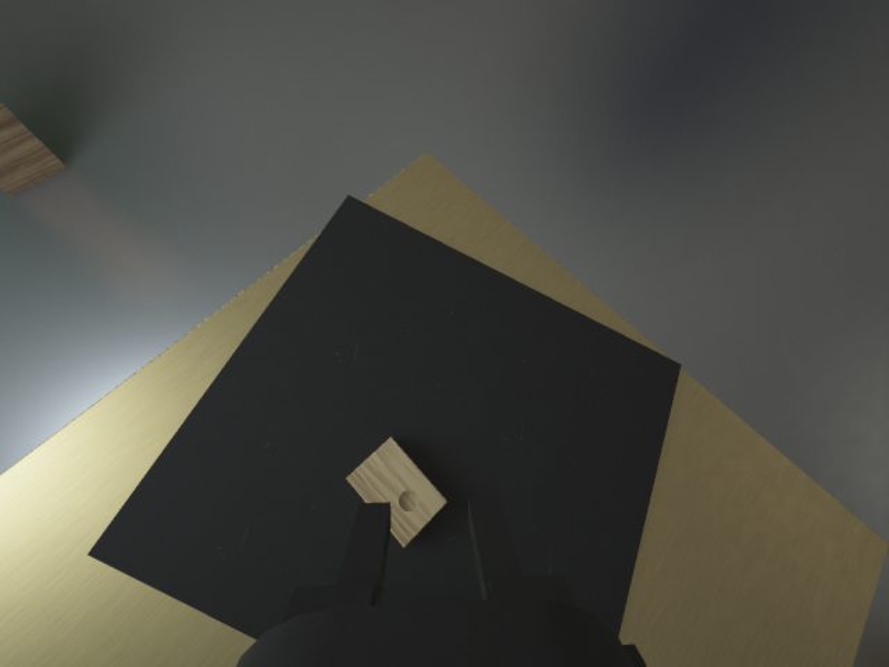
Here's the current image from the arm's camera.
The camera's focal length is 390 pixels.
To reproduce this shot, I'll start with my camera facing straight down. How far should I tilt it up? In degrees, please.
22°
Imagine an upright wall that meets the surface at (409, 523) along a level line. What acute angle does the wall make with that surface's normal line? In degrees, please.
0°
